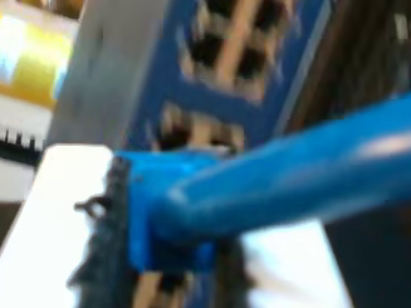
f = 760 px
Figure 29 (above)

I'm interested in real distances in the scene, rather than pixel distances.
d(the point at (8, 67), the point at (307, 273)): 32.5 inches
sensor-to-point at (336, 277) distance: 3.1 inches
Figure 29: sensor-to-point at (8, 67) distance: 33.9 inches
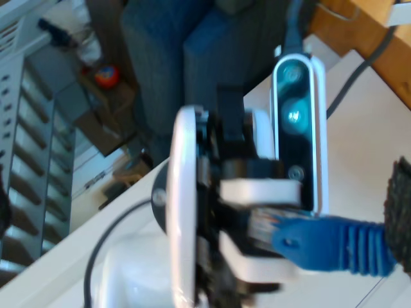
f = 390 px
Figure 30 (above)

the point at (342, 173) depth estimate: 61.4 inches
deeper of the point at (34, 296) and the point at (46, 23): The point at (46, 23)
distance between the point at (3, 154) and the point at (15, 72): 26.3 inches
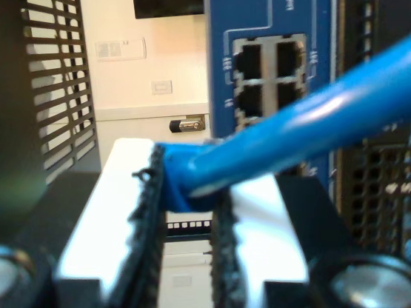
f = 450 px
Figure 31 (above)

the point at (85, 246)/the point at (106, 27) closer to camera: The point at (85, 246)
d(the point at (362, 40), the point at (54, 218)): 4.7 inches
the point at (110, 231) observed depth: 2.9 inches
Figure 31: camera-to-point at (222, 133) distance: 6.8 inches
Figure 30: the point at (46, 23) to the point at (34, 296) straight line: 86.8 inches
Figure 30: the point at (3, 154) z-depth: 123.1 inches
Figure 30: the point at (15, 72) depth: 126.5 inches
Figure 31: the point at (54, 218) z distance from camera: 3.0 inches
